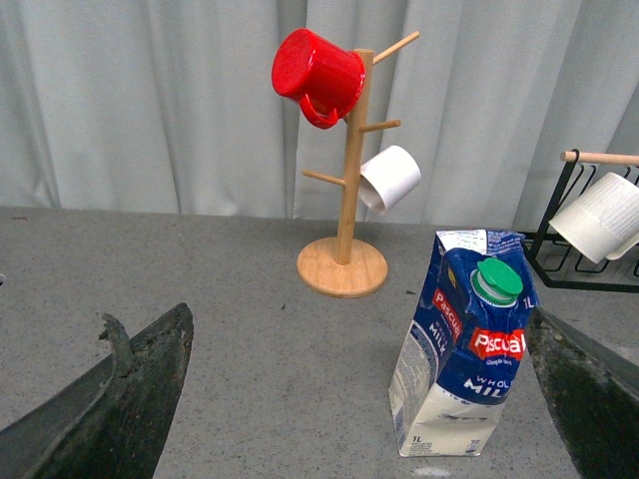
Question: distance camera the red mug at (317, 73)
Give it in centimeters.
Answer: 37.1 cm

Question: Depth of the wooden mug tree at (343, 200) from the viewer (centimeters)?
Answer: 51.4 cm

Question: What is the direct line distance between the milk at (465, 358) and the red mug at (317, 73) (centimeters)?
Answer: 27.8 cm

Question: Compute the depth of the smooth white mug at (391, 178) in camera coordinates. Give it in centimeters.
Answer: 49.6 cm

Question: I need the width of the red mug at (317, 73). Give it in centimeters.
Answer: 9.4 cm

